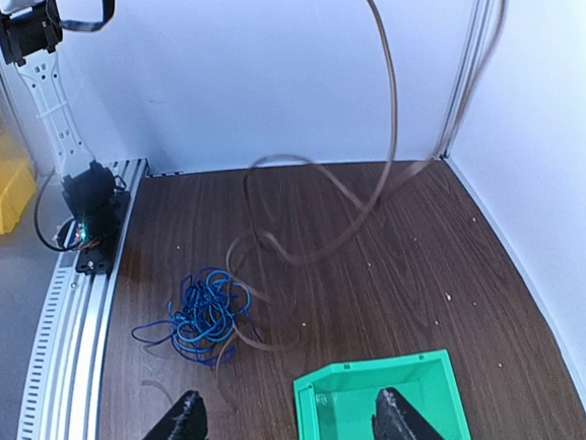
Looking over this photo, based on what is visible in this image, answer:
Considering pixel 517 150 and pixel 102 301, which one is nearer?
pixel 102 301

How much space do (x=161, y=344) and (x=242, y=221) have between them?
260 millimetres

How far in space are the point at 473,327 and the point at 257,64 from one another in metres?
0.597

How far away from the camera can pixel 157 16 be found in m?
0.511

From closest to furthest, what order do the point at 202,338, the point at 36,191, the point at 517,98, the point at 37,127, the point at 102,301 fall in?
the point at 202,338 → the point at 102,301 → the point at 517,98 → the point at 37,127 → the point at 36,191

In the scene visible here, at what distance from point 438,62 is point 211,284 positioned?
0.640 meters

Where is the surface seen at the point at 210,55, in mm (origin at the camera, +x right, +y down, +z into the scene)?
(-153, -309, 585)

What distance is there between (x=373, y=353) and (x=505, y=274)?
0.992 feet

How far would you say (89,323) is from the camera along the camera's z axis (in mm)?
439

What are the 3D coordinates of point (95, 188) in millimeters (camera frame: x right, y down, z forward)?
(-305, -50, 474)

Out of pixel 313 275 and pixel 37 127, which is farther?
pixel 37 127

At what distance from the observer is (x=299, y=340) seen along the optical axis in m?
0.450

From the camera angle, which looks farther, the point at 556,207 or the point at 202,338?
the point at 556,207

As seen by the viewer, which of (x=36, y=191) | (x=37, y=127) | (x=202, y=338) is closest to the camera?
(x=202, y=338)

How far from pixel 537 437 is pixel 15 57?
34.56 inches

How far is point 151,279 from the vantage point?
50.5cm

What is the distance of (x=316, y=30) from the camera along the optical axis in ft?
1.911

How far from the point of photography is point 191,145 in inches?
28.32

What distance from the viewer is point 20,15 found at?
0.294m

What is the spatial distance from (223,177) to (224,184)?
0.077ft

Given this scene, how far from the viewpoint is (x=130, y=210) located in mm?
610

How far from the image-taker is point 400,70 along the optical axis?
663 millimetres

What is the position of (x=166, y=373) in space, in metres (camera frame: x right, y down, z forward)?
(-0.166, 0.202, 0.402)
